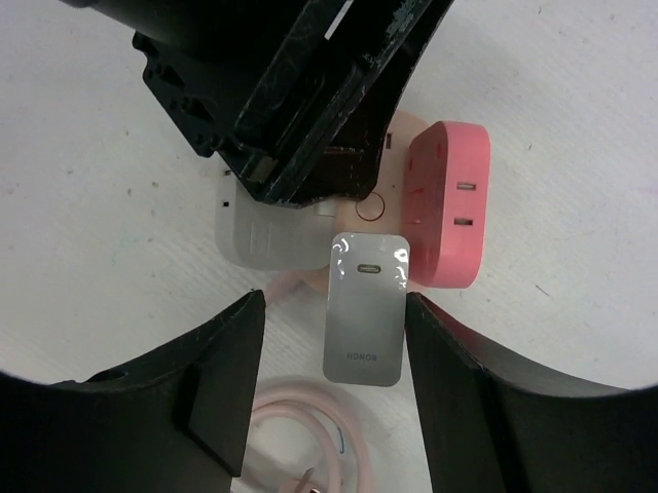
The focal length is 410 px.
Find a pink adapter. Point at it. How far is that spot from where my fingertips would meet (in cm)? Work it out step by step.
Where the fingertips would meet: pixel (333, 301), depth ≈ 14.9 cm
Pink adapter: pixel (446, 172), depth ≈ 14.9 cm
Ahead = object depth − fingertip depth = 14.9 − 14.9 = 0.0 cm
Right of the fingertips ≈ 4.2 cm
Down from the fingertips ≈ -4.8 cm
Straight-line distance = √(ahead² + right² + down²) = √(0.0² + 4.2² + (-4.8)²) = 6.4 cm
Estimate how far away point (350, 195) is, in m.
0.186
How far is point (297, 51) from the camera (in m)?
0.104
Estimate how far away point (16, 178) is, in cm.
23.1
